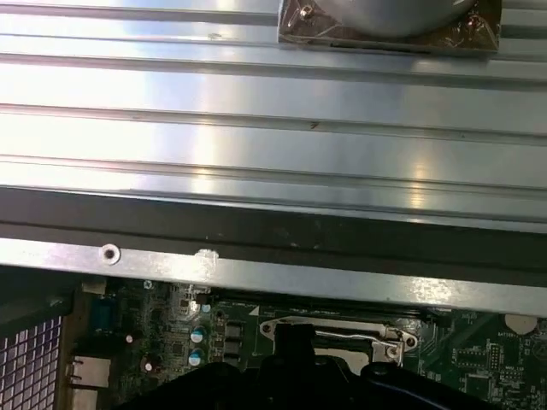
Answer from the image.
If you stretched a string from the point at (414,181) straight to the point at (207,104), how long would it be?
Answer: 5.4 cm
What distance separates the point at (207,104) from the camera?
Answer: 8.0 cm
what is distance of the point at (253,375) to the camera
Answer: 11.3 cm
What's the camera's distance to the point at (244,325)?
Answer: 22.9 cm
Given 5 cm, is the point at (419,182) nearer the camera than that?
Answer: No
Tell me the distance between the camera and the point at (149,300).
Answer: 23.2 cm
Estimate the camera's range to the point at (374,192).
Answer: 8.5 cm
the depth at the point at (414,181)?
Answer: 8.4 cm
